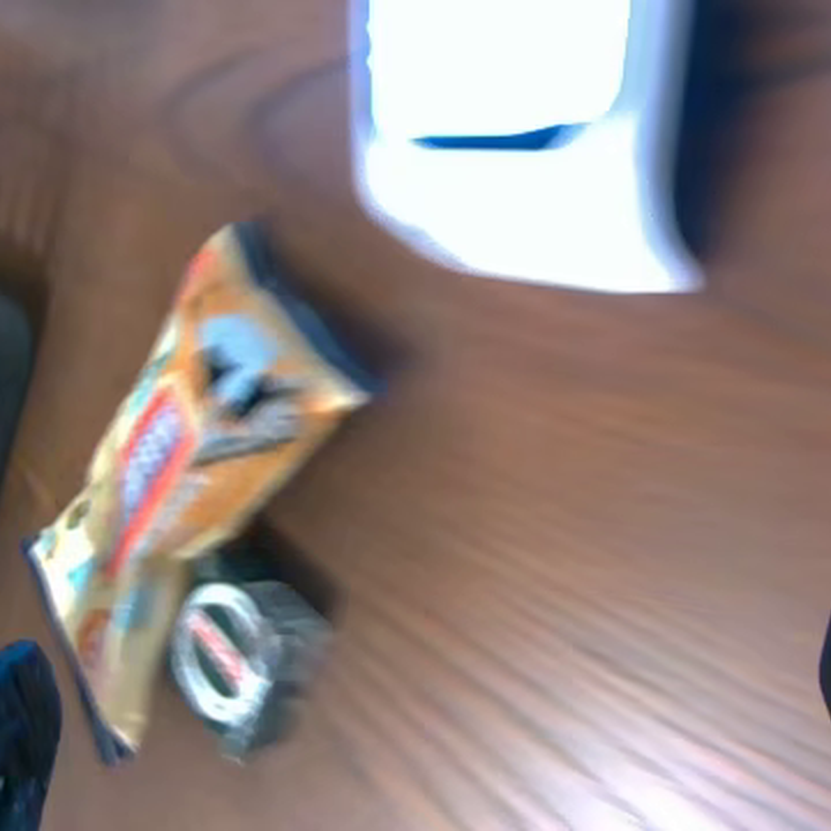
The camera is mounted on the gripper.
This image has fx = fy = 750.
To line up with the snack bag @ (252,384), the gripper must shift left.
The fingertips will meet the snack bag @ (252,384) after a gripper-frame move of 6.4 cm left, 3.7 cm down and 19.1 cm forward.
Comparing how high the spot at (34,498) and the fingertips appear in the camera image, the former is higher.
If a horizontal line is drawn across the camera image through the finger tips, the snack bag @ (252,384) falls above it.
